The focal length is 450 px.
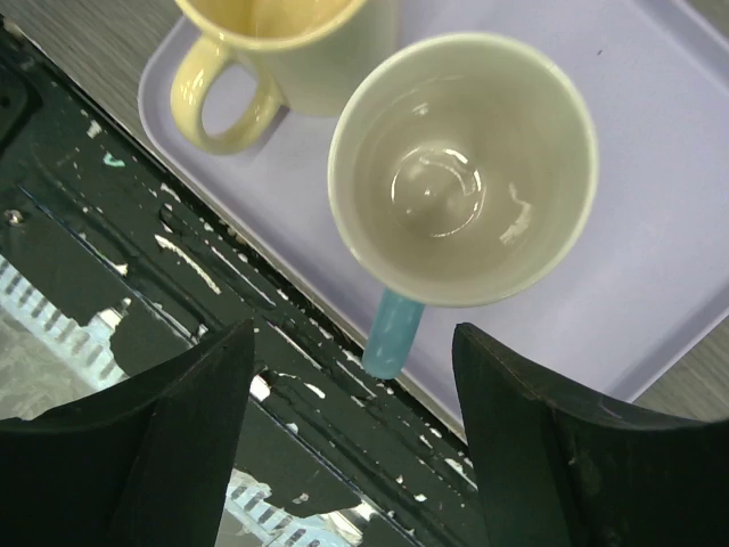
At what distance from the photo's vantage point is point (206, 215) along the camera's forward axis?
255mm

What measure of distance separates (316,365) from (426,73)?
0.168 metres

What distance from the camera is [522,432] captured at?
0.088m

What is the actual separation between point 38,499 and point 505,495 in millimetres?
87

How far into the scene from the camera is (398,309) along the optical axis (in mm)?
149

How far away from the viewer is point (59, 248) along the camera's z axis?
263 millimetres

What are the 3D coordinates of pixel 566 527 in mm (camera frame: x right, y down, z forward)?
(34, 41, 73)

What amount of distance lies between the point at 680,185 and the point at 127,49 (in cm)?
30.5

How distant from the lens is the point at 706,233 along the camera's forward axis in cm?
22.6

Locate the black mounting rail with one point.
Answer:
(171, 262)

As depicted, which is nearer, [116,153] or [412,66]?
[412,66]

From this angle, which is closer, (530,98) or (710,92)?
(530,98)

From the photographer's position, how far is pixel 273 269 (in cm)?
25.5

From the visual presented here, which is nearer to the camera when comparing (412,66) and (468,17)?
(412,66)

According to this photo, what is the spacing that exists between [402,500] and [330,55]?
0.237 metres

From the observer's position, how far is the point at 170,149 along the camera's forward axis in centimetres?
24.4

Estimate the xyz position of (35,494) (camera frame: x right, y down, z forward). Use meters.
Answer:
(-0.040, 0.027, 0.055)

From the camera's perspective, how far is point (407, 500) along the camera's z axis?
262 millimetres

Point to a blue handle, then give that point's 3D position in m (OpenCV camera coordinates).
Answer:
(393, 335), at (0.012, 0.019, 0.153)
